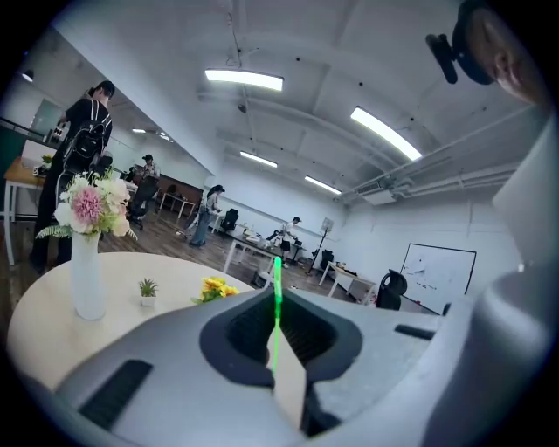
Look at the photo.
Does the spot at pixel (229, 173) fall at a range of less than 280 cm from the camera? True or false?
false
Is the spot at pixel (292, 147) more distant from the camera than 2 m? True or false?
true
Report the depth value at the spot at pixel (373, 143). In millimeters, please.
I'd estimate 2179 mm.
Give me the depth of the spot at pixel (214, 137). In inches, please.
That's 140.2 in.
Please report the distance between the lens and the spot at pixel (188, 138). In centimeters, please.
I'd estimate 259.3 cm.
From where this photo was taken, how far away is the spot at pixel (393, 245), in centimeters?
Looks like 243.0 cm.
